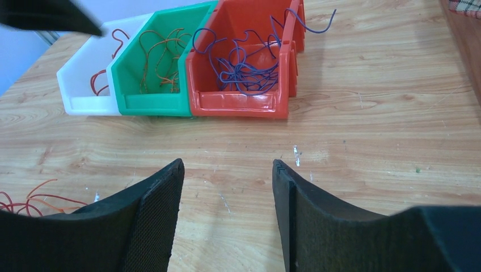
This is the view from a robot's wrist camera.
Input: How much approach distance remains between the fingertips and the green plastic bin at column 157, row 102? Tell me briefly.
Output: 157mm along the approach axis.
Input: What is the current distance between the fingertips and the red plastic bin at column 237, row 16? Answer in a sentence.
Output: Distance is 286mm.
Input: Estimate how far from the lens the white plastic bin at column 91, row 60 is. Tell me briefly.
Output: About 418mm.
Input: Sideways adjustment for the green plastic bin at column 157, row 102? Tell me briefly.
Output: Should be 100mm left.
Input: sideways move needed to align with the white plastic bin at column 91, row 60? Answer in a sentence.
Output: My estimate is 250mm left.
